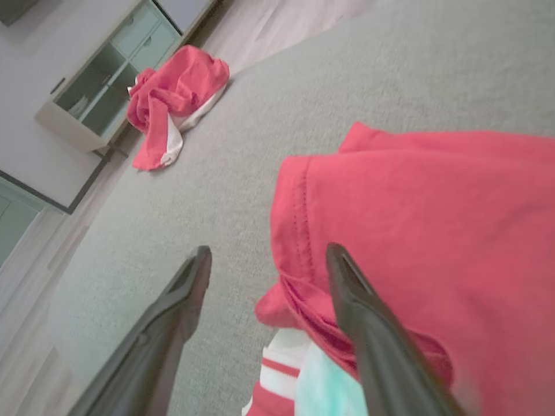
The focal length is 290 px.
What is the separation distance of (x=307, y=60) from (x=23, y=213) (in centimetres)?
253.1

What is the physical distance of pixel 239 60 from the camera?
163.8cm

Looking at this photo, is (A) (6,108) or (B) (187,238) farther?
(A) (6,108)

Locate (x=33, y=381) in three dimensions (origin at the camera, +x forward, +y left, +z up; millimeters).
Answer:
(1068, 1035, -735)

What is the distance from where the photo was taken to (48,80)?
1775 mm

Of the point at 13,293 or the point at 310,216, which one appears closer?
the point at 310,216

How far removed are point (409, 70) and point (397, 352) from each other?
20.1cm

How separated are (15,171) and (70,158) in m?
0.325

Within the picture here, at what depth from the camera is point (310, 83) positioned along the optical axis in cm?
27.4

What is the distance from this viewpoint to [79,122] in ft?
5.379

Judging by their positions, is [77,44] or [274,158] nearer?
[274,158]

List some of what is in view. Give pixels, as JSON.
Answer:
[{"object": "red garment", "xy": [461, 231]}]

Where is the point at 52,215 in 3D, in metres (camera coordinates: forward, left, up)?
(2.113, 1.752, -0.053)

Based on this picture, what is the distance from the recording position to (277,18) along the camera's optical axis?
167.6cm

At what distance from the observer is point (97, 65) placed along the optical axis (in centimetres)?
180.0

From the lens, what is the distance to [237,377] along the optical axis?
0.159 m

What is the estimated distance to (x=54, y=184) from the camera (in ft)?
5.988

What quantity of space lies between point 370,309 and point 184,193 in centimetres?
26.2
